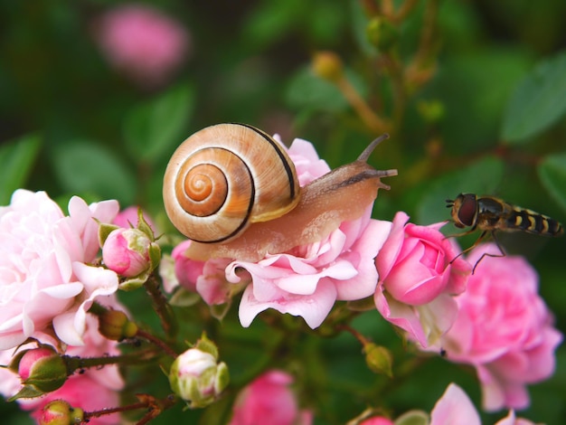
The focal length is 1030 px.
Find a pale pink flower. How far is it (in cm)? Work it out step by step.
Location: (300, 265)
Edge pixels: (210, 303), (389, 225)
Size in pixels = sqrt((389 - 210)^2 + (303 - 225)^2) = 195 px
Actual size: about 2.8 cm
Depth = focal length * actual size / size in pixels = 1030 * 2.8 / 195 = 14.8 cm
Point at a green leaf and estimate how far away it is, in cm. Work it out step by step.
Location: (459, 184)
Edge pixels: (417, 213), (502, 162)
Size in pixels = sqrt((502 - 417)^2 + (213 - 162)^2) = 99 px
Actual size: about 1.8 cm
Depth = focal length * actual size / size in pixels = 1030 * 1.8 / 99 = 18.7 cm
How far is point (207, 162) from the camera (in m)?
0.15
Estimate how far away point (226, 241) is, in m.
0.16
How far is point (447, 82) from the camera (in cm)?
25.6
